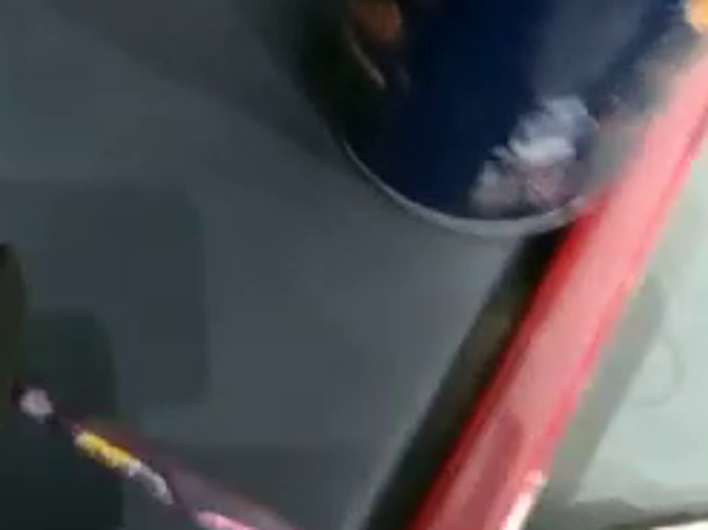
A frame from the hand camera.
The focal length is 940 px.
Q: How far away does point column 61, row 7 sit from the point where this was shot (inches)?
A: Approximately 8.2 inches.
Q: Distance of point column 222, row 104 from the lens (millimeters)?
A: Approximately 203 millimeters.
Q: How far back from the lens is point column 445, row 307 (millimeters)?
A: Approximately 190 millimeters.
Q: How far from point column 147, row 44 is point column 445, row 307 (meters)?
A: Approximately 0.086 meters.
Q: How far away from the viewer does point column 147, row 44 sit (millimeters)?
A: Approximately 207 millimeters.
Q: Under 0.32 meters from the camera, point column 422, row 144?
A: Yes.
